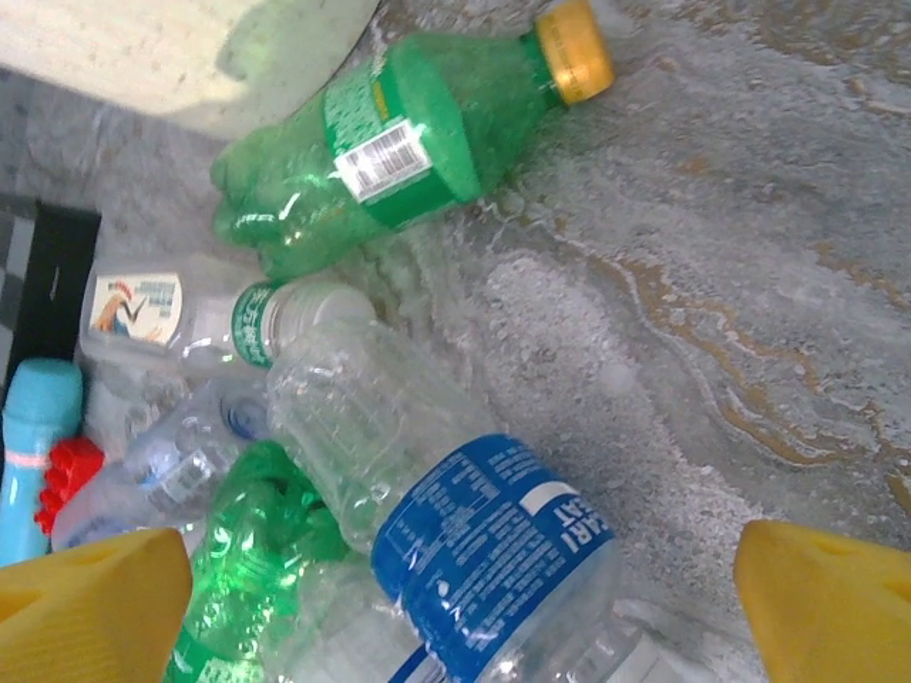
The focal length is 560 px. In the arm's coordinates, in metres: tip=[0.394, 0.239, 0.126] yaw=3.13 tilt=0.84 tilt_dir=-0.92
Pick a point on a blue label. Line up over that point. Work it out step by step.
Blue label: at (484, 548)
Going straight down, the gripper lands at: (647, 497)
Error right in the picture ≈ -0.025 m
Error up in the picture ≈ -0.008 m
Picture right, in the arm's axes = (cos(yaw), sin(yaw)) = (cos(3.13), sin(3.13)) = (-1.000, 0.012)
Picture up, in the arm's axes = (-sin(yaw), cos(yaw)) = (-0.012, -1.000)
Move = error right · picture right + error up · picture up = -0.025 · (-1.000, 0.012) + (-0.008) · (-0.012, -1.000) = (0.025, 0.008) m
Goal = tip + move = (0.394, 0.239) + (0.025, 0.008) = (0.419, 0.247) m
Length of the move = √(0.025² + 0.008²) = 0.026 m
Lined up to begin with (within 0.02 m)? 0.026 ≥ 0.02, so no
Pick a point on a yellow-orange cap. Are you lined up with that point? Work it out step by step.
Yellow-orange cap: at (575, 53)
Going straight down, the gripper lands at: (647, 497)
Error right in the picture ≈ 0.000 m
Error up in the picture ≈ 0.138 m
Picture right, in the arm's axes = (cos(yaw), sin(yaw)) = (cos(3.13), sin(3.13)) = (-1.000, 0.012)
Picture up, in the arm's axes = (-sin(yaw), cos(yaw)) = (-0.012, -1.000)
Move = error right · picture right + error up · picture up = 0.000 · (-1.000, 0.012) + 0.138 · (-0.012, -1.000) = (-0.002, -0.138) m
Goal = tip + move = (0.394, 0.239) + (-0.002, -0.138) = (0.392, 0.101) m
Length of the move = √((-0.002)² + (-0.138)²) = 0.138 m
Lined up (within 0.02 m)? 0.138 ≥ 0.02, so no
